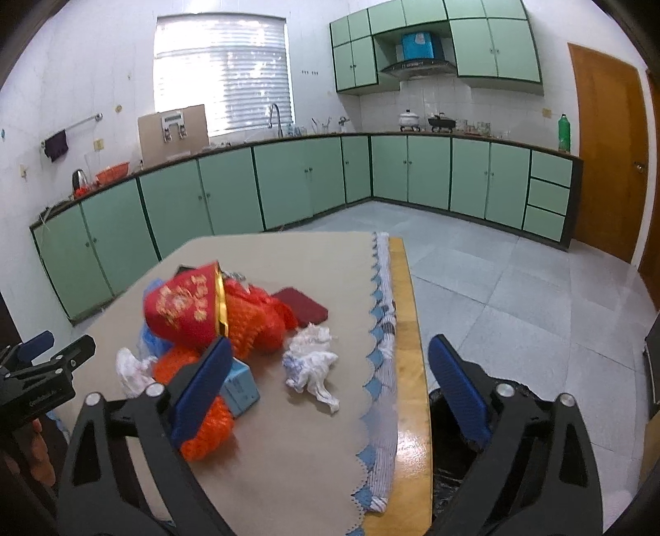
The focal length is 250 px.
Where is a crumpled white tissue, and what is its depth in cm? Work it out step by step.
Position in the image: (312, 361)
Edge pixels: (285, 369), (331, 368)
Size in the image = √((331 − 285)² + (369 − 368)²) = 46 px
Actual size ≈ 4.1 cm
Distance from the camera = focal length × actual size ÷ size in the image = 250 × 4.1 ÷ 46 = 22.3 cm
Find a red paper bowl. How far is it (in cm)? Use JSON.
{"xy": [184, 307], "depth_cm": 19.6}
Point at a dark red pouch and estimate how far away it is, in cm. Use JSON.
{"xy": [303, 309], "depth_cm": 31.6}
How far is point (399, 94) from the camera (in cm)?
236.9
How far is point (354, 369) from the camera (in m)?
0.239
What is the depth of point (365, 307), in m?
0.322
